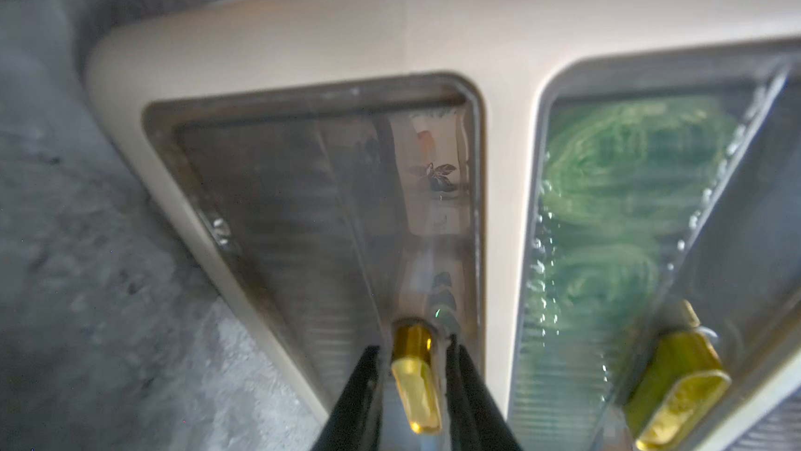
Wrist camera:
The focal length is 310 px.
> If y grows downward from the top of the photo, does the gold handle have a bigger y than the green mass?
yes
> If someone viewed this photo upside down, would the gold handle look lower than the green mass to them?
no
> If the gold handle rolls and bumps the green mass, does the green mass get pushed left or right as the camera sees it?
right
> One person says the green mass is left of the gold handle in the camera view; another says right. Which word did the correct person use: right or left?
right
